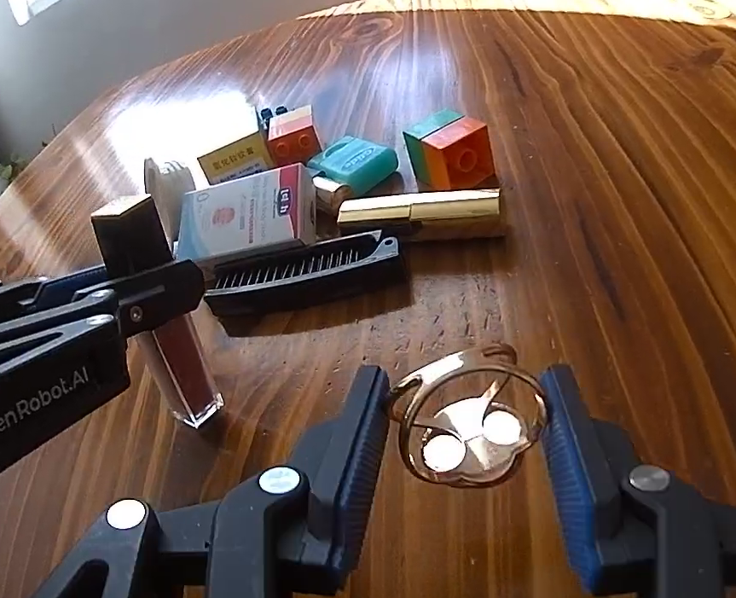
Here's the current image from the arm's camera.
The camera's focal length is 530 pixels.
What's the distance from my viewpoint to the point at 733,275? The picture puts the point at 733,275 at a depth of 18.1 cm.
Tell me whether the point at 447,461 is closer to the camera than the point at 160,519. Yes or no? No.
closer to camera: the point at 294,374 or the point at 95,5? The point at 294,374 and the point at 95,5 differ in depth, and the closer of them is the point at 294,374.
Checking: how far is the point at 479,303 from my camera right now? Along the camera's viewing axis, the point at 479,303 is 21.8 cm out.
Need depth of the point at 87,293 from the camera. The range from the camera to the point at 87,293 is 14.5 cm.
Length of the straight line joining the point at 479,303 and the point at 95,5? distance from the point at 479,303 to the point at 95,5 is roughly 157.5 cm
